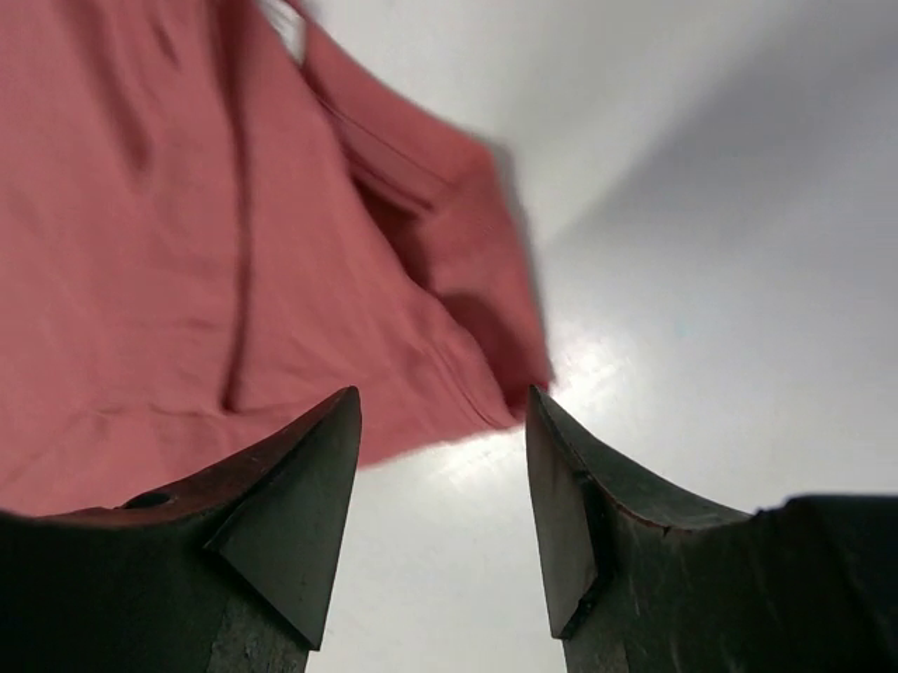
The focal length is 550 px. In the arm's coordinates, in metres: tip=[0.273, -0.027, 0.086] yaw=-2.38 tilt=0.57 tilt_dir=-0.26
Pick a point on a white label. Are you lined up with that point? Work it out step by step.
White label: at (285, 20)
Spot straight below the gripper: (509, 311)
Offset right in the picture ≈ -0.084 m
Offset up in the picture ≈ 0.103 m
Picture right, in the arm's axes = (cos(yaw), sin(yaw)) = (cos(-2.38), sin(-2.38)) = (-0.724, -0.690)
Picture up, in the arm's axes = (-sin(yaw), cos(yaw)) = (0.690, -0.724)
Move = offset right × picture right + offset up × picture up = -0.084 × (-0.724, -0.690) + 0.103 × (0.690, -0.724) = (0.132, -0.017) m
New position = tip + move = (0.273, -0.027) + (0.132, -0.017) = (0.405, -0.044) m
Distance to move = √(0.132² + (-0.017)²) = 0.133 m
Lined up (within 0.02 m)? 0.133 ≥ 0.02, so no
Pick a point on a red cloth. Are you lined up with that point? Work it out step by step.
Red cloth: at (244, 234)
Spot straight below the gripper: (509, 311)
Offset right in the picture ≈ -0.117 m
Offset up in the picture ≈ 0.023 m
Picture right, in the arm's axes = (cos(yaw), sin(yaw)) = (cos(-2.38), sin(-2.38)) = (-0.724, -0.690)
Picture up, in the arm's axes = (-sin(yaw), cos(yaw)) = (0.690, -0.724)
Move = offset right × picture right + offset up × picture up = -0.117 × (-0.724, -0.690) + 0.023 × (0.690, -0.724) = (0.101, 0.064) m
New position = tip + move = (0.273, -0.027) + (0.101, 0.064) = (0.374, 0.037) m
Distance to move = √(0.101² + 0.064²) = 0.120 m
Lined up (within 0.02 m)? 0.120 ≥ 0.02, so no
